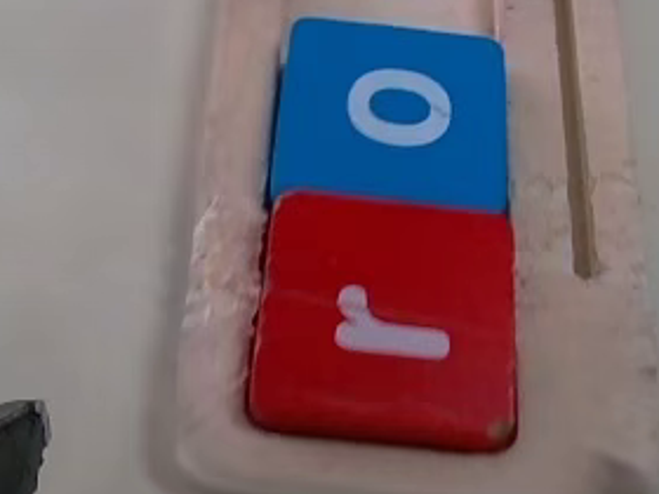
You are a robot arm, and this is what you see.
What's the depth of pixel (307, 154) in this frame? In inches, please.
4.9

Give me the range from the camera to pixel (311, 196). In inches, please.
4.8

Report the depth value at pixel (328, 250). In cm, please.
11.7

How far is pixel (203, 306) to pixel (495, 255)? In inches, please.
1.5

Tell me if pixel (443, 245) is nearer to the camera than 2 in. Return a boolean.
false

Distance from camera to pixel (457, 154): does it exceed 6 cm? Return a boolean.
true

